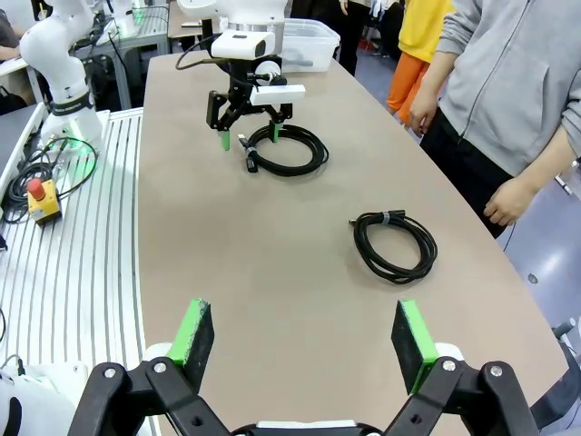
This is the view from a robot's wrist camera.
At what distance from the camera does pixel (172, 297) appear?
0.406 m.
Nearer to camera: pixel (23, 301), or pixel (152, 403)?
Pixel (152, 403).
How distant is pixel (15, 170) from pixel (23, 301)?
0.436 m.
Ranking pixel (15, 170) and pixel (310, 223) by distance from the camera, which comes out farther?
Pixel (15, 170).
